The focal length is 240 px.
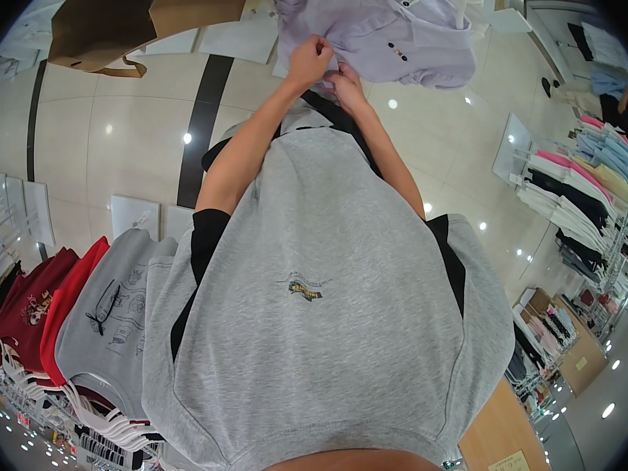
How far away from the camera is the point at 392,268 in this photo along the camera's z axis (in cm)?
21.5

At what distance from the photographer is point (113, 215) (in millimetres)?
1221

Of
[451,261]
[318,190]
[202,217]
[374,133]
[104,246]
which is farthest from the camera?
[104,246]

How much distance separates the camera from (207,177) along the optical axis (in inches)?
12.68

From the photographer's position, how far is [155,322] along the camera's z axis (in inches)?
7.64

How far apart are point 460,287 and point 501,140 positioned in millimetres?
2156

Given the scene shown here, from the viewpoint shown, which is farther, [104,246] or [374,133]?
[104,246]

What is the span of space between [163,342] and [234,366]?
79mm

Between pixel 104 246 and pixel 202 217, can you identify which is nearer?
pixel 202 217

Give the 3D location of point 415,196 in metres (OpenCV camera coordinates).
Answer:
(0.184, -0.071, 0.408)

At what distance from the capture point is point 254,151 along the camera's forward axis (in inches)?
13.81

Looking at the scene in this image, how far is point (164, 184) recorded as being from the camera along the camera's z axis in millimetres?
1232

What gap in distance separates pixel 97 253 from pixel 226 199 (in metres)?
0.646

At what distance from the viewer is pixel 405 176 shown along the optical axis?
0.415 m

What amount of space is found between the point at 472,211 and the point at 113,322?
2366mm

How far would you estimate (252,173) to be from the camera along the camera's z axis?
36.0cm

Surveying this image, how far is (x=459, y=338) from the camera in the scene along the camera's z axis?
0.167 metres

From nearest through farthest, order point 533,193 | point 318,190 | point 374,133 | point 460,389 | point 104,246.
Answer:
point 460,389 → point 318,190 → point 374,133 → point 104,246 → point 533,193

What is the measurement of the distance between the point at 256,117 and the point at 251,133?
0.108 feet

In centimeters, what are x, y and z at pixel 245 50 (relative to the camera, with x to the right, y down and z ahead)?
(-36.2, -100.1, 97.4)

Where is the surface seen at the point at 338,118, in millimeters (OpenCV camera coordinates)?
(48, -232, 436)

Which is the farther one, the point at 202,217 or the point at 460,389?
the point at 202,217

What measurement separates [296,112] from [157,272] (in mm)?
388
